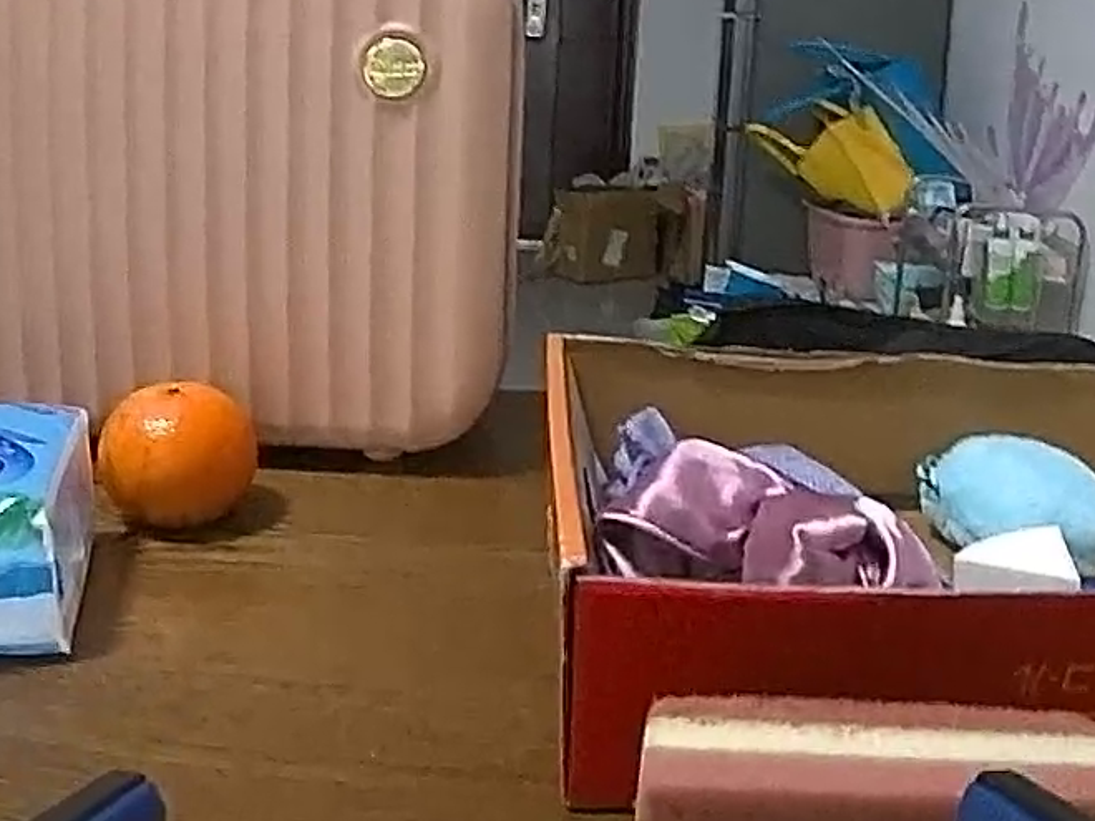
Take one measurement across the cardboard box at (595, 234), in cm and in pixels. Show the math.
Physical size ≈ 40.2 cm
Edge pixels: (546, 234), (661, 234)
Size in pixels = 661 − 546 = 115 px
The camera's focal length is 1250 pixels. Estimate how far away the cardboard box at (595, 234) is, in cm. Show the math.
Depth = focal length × physical size ÷ size in pixels = 1250 × 40.2 ÷ 115 = 437.0 cm
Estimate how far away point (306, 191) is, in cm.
49.1
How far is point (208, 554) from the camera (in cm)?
45.7
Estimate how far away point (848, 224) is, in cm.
264.3
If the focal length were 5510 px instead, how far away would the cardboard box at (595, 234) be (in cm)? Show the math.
Depth = focal length × physical size ÷ size in pixels = 5510 × 40.2 ÷ 115 = 1926.1 cm
